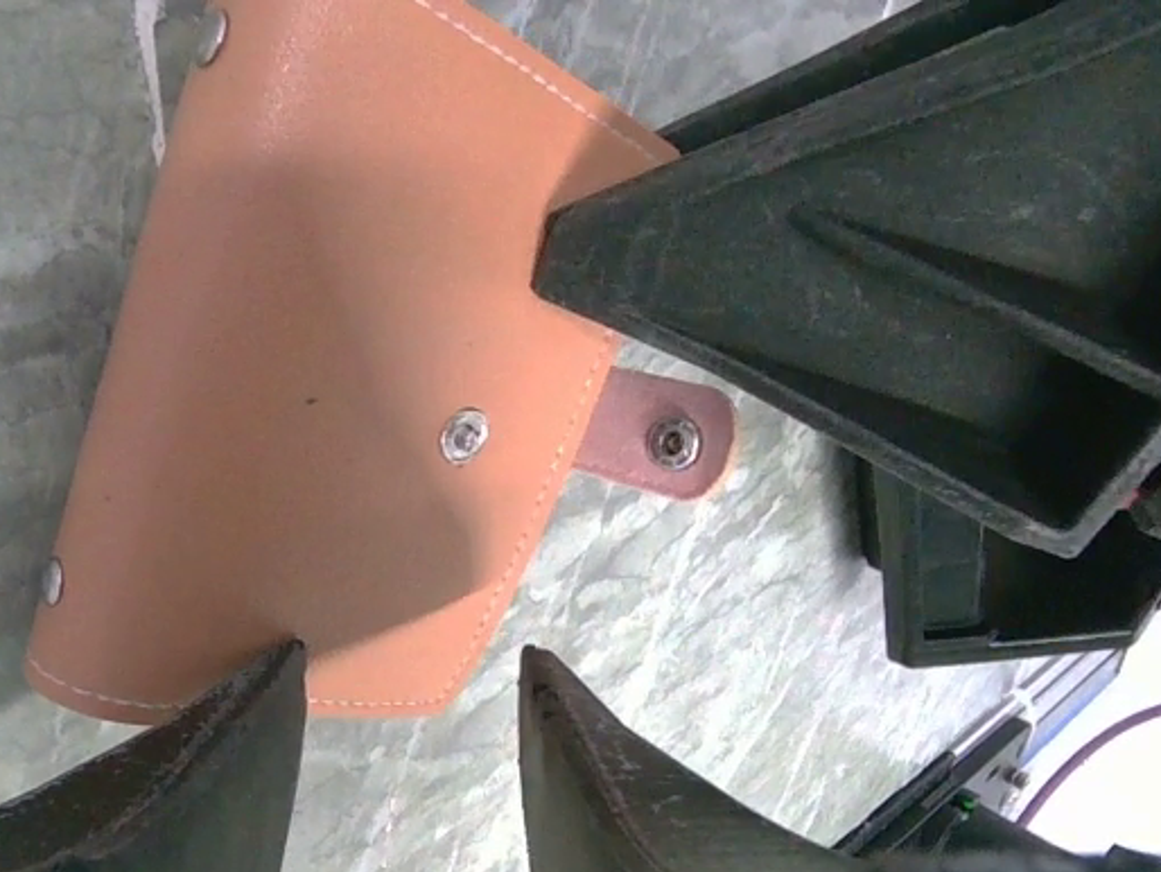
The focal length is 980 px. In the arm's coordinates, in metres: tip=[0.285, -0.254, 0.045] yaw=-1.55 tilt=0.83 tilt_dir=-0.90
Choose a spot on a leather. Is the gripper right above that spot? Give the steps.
Leather: at (382, 147)
Spot straight below the gripper: (366, 639)
Gap right in the picture ≈ 0.001 m
Gap up in the picture ≈ 0.072 m
Picture right, in the arm's axes = (cos(yaw), sin(yaw)) = (cos(-1.55), sin(-1.55)) = (0.021, -1.000)
Picture up, in the arm's axes = (-sin(yaw), cos(yaw)) = (1.000, 0.021)
Move = gap right × picture right + gap up × picture up = 0.001 × (0.021, -1.000) + 0.072 × (1.000, 0.021) = (0.072, 0.001) m
Target = tip + move = (0.285, -0.254) + (0.072, 0.001) = (0.357, -0.253) m
Length of the move = √(0.072² + 0.001²) = 0.072 m
Lined up (within 0.02 m)? 0.072 ≥ 0.02, so no
